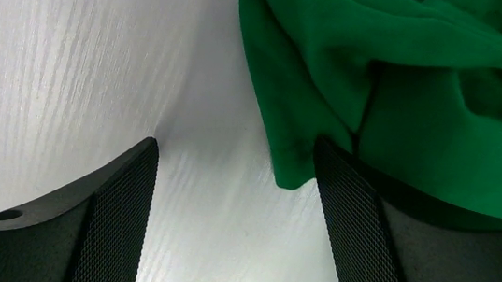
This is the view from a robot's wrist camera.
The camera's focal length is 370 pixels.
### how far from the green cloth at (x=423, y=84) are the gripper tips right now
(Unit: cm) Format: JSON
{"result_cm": 7.4}

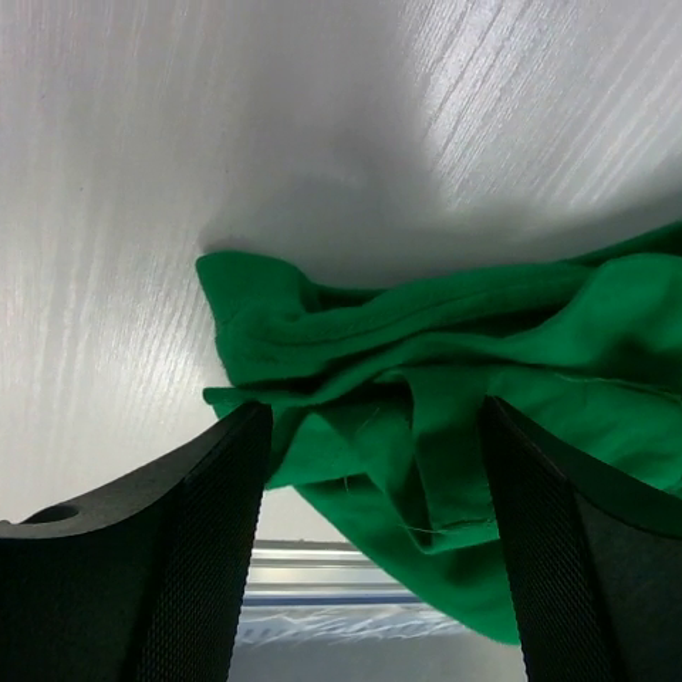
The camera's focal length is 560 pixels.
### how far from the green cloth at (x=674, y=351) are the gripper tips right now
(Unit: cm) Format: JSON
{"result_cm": 8.6}

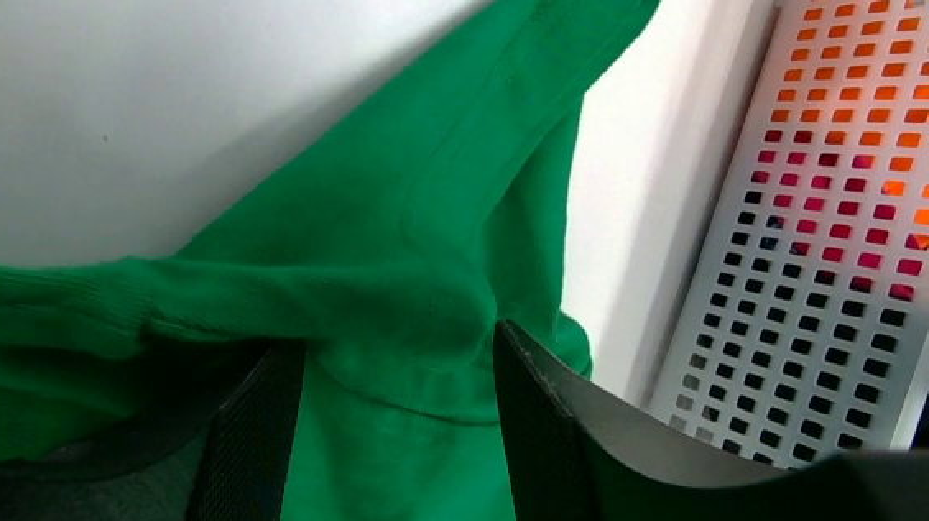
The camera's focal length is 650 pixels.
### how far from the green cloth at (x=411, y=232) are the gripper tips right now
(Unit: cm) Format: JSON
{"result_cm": 2.4}

